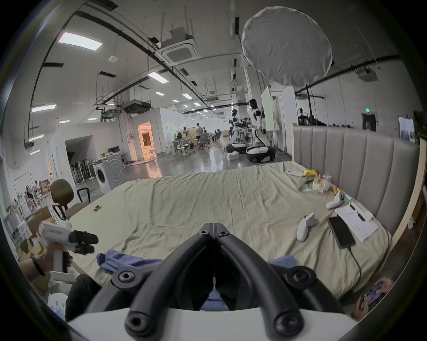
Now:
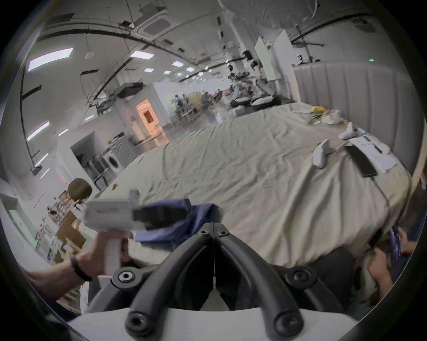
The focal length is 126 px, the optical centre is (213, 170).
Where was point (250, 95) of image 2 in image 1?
[247, 141]
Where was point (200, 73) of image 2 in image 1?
[205, 110]
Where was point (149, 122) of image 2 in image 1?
[145, 144]
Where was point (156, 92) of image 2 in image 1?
[160, 118]
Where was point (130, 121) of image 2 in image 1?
[128, 138]
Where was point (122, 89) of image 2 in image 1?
[130, 104]
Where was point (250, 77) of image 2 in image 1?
[250, 126]
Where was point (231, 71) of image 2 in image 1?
[234, 116]
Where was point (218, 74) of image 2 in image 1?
[221, 114]
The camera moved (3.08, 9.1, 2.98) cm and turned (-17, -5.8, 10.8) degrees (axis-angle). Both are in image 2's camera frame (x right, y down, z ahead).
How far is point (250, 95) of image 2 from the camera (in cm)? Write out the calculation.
Same point in image 1: (247, 141)
Lens distortion: too large to triangulate
Depth ~ 361.3 cm
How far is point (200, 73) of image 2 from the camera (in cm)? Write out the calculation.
Same point in image 1: (205, 110)
Lens distortion: too large to triangulate
Depth ~ 585.9 cm
